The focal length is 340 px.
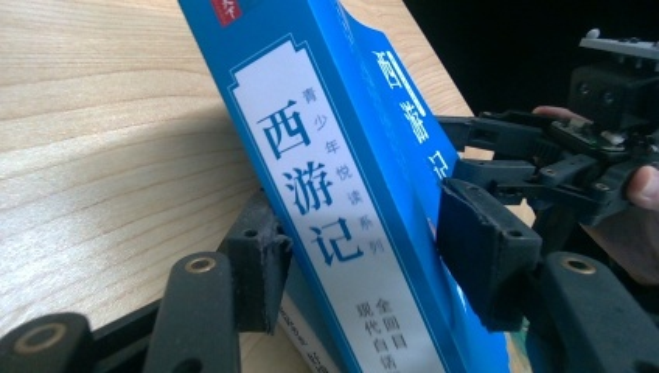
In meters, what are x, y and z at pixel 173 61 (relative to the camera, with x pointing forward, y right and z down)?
(0.156, -0.073, -0.058)

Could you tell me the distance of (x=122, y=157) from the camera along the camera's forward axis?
12.3cm

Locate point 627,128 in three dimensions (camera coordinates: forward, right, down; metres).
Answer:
(0.195, 0.173, -0.034)

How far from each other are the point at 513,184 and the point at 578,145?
61mm

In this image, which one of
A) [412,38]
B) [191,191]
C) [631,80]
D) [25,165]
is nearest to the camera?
[25,165]

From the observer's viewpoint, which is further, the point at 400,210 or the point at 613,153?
the point at 613,153

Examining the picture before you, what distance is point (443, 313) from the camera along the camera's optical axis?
8.0 centimetres

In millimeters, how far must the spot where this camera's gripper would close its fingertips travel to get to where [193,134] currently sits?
83

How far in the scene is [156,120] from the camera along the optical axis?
0.454 feet

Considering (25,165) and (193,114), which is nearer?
(25,165)

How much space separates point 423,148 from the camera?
0.588ft

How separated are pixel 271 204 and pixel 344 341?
4.0 cm

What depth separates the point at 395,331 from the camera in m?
0.08

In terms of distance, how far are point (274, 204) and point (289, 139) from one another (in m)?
0.02

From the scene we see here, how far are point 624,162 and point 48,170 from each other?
26.6cm

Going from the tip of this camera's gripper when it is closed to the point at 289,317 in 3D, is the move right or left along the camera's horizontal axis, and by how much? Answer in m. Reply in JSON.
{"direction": "left", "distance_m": 0.025}

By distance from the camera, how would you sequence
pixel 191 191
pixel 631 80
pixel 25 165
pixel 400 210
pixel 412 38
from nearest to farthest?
pixel 400 210 → pixel 25 165 → pixel 191 191 → pixel 631 80 → pixel 412 38

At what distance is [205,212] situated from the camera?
0.14 meters

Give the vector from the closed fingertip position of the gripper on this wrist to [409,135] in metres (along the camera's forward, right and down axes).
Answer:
(0.056, 0.030, -0.033)

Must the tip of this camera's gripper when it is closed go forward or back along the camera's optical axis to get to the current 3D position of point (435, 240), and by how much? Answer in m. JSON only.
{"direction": "back", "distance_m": 0.018}

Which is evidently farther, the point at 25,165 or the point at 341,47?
the point at 25,165

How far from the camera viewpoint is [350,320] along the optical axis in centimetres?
8.5

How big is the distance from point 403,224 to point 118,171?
103mm

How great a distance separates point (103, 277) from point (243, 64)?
0.08m

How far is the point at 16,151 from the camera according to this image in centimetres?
10.3

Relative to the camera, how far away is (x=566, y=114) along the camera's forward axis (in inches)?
9.23

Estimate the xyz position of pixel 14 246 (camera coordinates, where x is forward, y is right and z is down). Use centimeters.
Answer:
(9.4, -8.9, 1.7)
